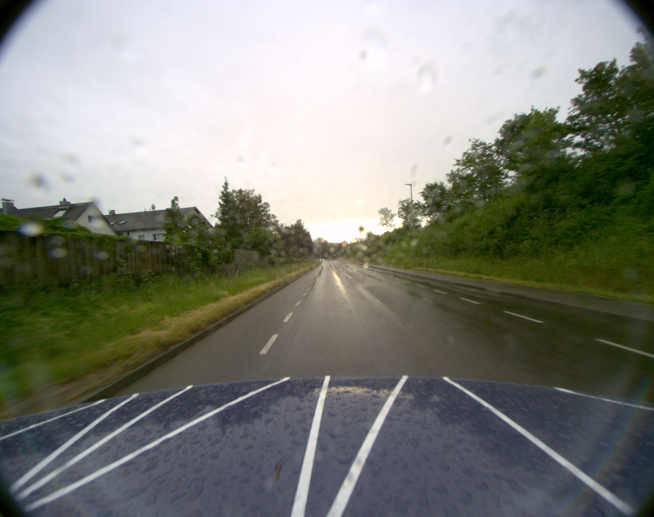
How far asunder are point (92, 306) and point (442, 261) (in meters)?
20.0

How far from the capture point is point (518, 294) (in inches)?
308

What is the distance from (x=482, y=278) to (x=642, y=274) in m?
4.89

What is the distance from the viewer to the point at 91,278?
7.38m

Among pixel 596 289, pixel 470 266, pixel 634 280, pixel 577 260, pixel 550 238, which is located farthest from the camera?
pixel 470 266

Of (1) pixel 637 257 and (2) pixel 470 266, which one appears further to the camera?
(2) pixel 470 266

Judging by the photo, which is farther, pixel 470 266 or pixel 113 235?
pixel 113 235

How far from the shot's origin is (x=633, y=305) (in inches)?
224

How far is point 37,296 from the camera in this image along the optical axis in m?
5.42

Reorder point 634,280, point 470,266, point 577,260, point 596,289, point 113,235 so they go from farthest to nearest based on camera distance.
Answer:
point 113,235 > point 470,266 > point 577,260 > point 596,289 > point 634,280

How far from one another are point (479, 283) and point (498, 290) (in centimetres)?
226

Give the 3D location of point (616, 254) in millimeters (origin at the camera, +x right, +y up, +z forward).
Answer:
(10483, 258, 8365)

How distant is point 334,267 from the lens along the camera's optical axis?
38.8 meters

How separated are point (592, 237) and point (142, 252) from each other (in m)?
19.0

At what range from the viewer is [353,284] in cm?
1384

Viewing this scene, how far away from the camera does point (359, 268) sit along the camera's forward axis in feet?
105

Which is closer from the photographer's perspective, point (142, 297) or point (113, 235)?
point (142, 297)

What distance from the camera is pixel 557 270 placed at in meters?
9.71

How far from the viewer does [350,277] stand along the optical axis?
19.1 m

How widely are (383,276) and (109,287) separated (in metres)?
15.7

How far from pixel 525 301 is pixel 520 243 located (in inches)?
301

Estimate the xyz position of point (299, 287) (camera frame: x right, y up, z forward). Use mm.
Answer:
(-1747, -1587, 13749)

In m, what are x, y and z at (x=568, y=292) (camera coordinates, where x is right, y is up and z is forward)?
(8.06, -1.05, 7.70)
